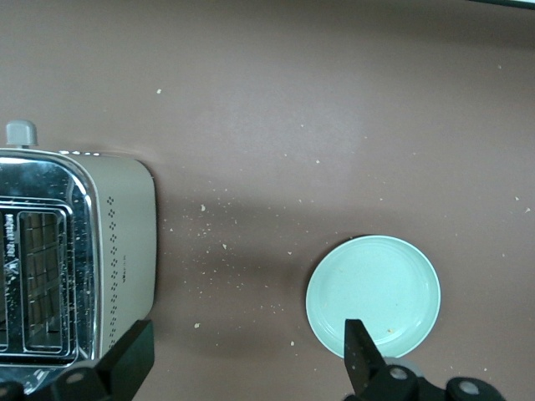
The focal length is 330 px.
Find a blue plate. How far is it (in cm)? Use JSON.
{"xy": [376, 280], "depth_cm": 49.2}
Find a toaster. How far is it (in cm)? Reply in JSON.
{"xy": [78, 210], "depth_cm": 29.5}
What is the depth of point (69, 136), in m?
0.467
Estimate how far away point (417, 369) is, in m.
0.516
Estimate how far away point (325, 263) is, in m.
0.479
